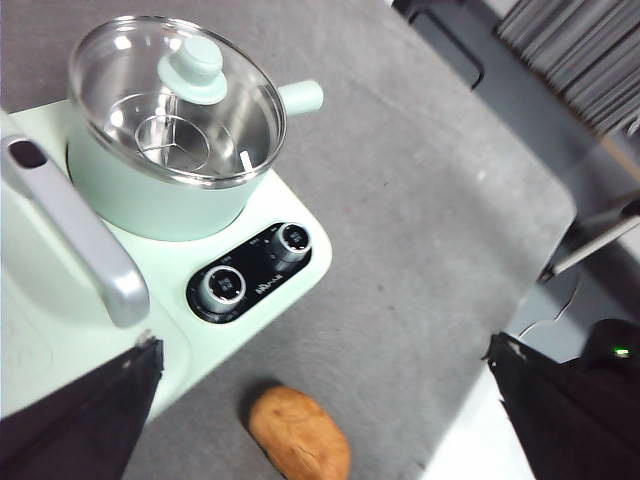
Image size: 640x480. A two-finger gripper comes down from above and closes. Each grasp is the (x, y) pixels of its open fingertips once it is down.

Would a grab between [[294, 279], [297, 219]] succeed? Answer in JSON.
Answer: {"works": true}

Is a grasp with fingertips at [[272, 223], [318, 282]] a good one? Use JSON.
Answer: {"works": false, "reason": "blocked"}

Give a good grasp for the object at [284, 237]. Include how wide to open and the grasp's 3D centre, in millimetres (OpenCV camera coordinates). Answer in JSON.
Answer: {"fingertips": [[286, 274], [292, 220]], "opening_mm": 60, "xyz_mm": [-36, 6, 423]}

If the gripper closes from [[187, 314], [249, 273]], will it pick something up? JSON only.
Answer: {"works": true}

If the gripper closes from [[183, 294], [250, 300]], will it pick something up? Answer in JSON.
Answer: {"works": true}

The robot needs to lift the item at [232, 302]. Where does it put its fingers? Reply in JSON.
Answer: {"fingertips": [[178, 294], [256, 289]]}

